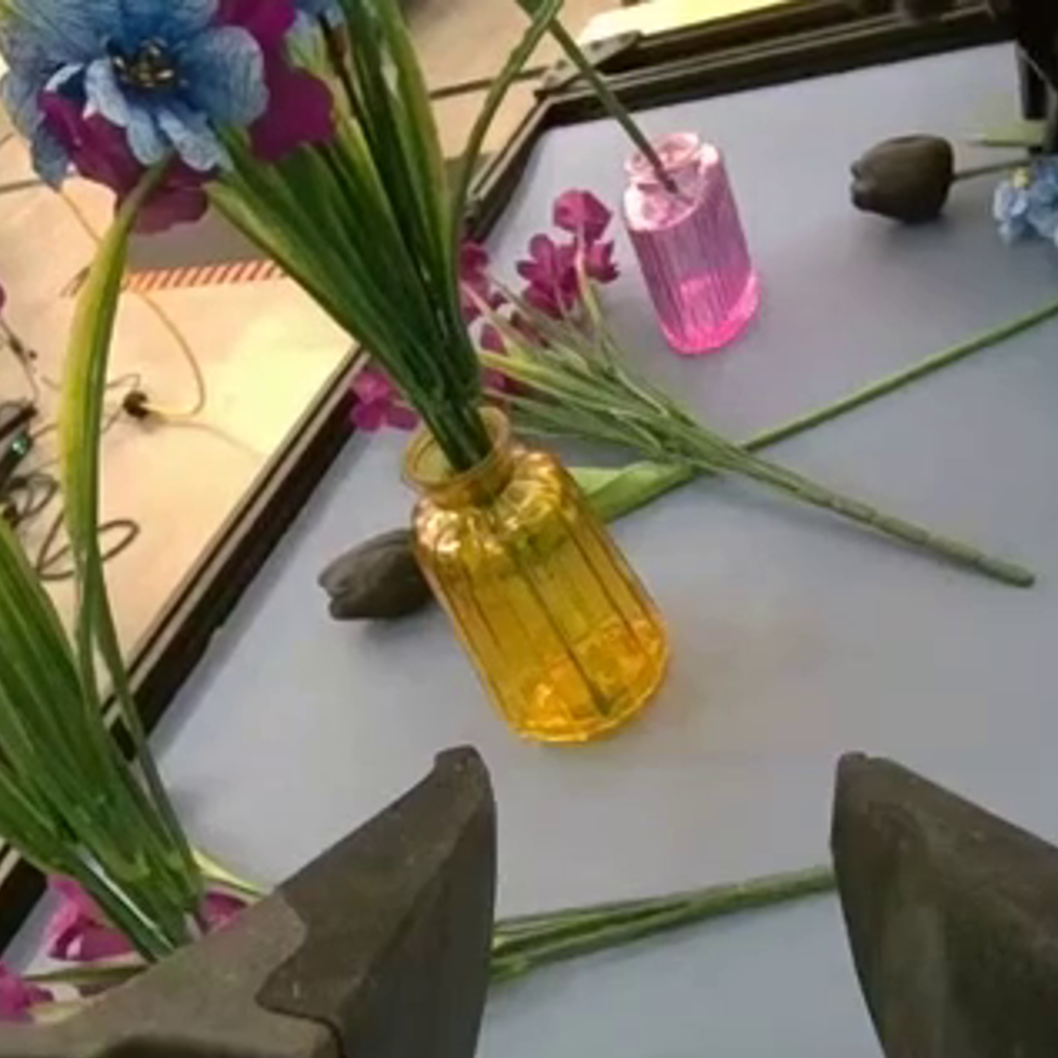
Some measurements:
**length the pink vase @ column 685, row 245 please**
9.3cm

**Is the yellow vase @ column 535, row 602 more than 10cm in width? (yes/no)**
No

**Would a 2.7cm slot accommodate the pink vase @ column 685, row 245 widthwise? (yes/no)**
No

**For this image, determine the depth of the magenta sprig.**
52.1cm

